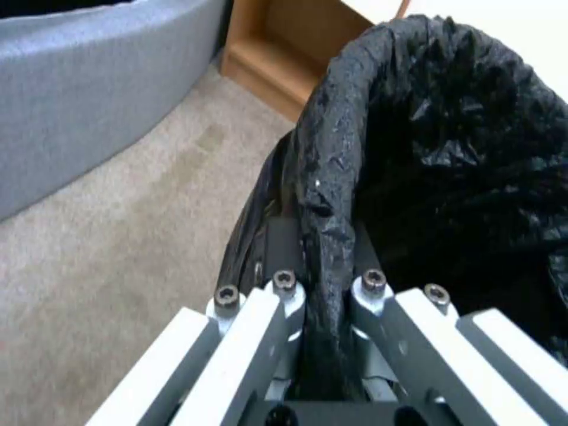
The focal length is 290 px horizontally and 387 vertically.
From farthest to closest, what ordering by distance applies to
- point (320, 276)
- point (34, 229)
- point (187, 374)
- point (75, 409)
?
point (34, 229)
point (75, 409)
point (320, 276)
point (187, 374)

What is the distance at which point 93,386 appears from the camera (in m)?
0.33

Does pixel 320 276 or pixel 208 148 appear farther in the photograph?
pixel 208 148

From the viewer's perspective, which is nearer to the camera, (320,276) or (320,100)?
(320,276)

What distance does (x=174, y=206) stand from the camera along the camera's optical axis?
0.52 meters

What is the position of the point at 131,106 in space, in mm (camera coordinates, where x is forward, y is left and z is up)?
(508, 269, 140)

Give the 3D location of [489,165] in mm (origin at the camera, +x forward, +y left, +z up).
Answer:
(196, -140, 24)

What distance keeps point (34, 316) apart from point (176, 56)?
0.41 m

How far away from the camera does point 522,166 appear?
0.628ft

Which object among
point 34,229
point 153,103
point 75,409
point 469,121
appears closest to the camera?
point 469,121

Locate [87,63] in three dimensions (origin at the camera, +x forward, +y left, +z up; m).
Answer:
(0.383, 0.263, 0.150)

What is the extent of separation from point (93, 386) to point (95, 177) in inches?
10.63

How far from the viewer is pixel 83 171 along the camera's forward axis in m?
0.47

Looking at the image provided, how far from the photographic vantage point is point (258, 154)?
2.340 feet

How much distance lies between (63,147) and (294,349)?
464 millimetres

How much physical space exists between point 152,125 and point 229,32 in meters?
0.32

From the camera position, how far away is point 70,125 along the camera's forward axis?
1.320 ft

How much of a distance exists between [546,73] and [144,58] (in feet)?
3.73

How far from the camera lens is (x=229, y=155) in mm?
667

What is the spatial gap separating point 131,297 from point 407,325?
417mm

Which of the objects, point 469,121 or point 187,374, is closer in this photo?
point 187,374

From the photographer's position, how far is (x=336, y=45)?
1002mm

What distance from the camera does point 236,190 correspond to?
0.61m
